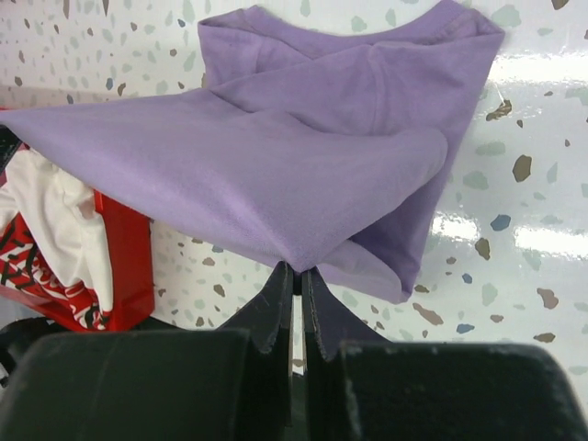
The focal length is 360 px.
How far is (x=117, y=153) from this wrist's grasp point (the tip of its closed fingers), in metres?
0.115

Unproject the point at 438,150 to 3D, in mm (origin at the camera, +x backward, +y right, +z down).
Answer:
(-272, 104, -57)

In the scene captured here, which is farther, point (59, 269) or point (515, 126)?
point (59, 269)

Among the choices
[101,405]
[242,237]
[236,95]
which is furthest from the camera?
[236,95]

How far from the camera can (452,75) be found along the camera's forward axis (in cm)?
27.5

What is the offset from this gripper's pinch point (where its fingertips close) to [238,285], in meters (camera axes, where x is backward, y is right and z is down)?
(-0.293, -0.076, 0.054)

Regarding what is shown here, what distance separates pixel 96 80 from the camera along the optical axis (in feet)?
1.514

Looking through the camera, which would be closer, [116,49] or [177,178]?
[177,178]

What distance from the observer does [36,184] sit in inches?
17.62

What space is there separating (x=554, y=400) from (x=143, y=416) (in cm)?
3.4

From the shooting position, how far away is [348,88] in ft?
1.047

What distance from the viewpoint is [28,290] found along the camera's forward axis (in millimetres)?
489

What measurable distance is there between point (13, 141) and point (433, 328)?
36.9 centimetres

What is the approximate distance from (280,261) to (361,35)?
0.247 meters

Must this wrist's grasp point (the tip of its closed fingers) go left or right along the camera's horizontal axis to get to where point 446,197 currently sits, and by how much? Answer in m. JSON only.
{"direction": "right", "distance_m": 0.125}

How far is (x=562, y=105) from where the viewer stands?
0.255m

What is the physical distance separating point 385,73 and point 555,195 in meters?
0.164

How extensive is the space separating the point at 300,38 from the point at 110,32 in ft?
0.848

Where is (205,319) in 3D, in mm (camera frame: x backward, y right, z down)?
(-486, -129, 125)

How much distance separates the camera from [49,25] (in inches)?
18.74

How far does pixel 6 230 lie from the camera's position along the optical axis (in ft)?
1.493

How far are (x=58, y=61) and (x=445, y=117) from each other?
19.99 inches

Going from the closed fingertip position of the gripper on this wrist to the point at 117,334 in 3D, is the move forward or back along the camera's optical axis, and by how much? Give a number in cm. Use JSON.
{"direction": "back", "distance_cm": 11.5}

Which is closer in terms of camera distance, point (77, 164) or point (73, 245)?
point (77, 164)

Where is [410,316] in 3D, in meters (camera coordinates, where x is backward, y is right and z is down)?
(-0.351, 0.106, 0.088)

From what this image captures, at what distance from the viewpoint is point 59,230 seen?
17.60 inches

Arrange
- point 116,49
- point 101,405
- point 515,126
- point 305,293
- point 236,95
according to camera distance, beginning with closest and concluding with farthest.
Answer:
1. point 101,405
2. point 305,293
3. point 515,126
4. point 236,95
5. point 116,49
